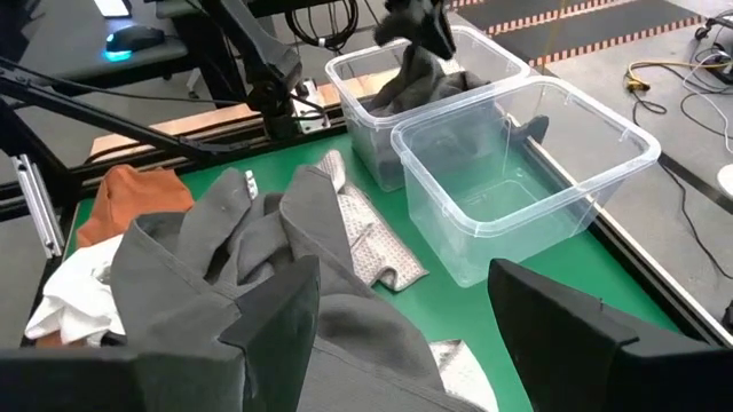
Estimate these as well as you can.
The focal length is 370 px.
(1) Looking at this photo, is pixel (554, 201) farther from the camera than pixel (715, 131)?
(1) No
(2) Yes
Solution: (1)
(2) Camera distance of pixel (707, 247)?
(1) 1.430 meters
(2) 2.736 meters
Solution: (1)
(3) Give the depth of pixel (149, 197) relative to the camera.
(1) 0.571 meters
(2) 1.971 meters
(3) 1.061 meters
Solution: (1)
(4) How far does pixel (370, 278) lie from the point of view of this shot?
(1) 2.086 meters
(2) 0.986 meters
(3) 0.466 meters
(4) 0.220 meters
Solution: (3)
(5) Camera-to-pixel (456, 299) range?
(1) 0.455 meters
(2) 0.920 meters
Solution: (1)
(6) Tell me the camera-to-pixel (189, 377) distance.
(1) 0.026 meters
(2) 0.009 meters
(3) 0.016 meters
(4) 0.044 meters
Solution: (4)
